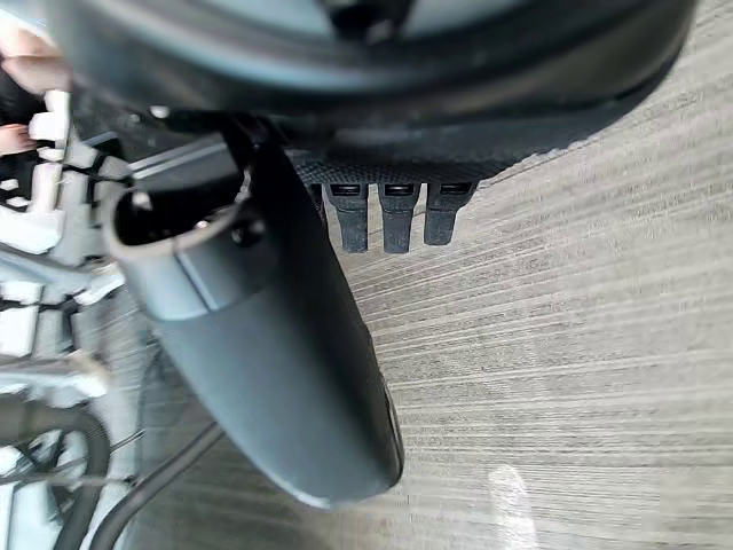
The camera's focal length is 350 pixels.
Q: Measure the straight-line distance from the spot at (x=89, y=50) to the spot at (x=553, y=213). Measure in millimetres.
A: 658
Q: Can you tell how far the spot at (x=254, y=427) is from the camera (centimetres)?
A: 6.4
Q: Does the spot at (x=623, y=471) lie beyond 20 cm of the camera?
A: yes
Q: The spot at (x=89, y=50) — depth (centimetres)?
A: 4.4
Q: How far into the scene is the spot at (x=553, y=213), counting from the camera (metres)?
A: 0.595
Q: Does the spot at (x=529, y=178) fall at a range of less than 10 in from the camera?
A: no
